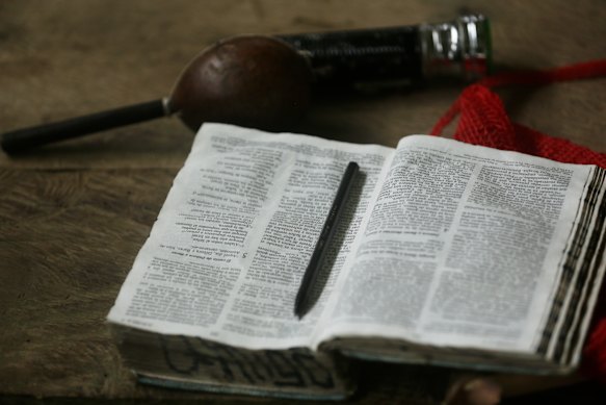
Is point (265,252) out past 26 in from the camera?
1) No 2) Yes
2)
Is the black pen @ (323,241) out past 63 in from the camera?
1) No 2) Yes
1)
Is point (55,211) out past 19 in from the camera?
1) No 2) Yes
2)
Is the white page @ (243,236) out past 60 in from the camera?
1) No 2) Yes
1)
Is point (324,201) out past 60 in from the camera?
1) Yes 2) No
2)
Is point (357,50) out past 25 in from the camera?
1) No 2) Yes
2)
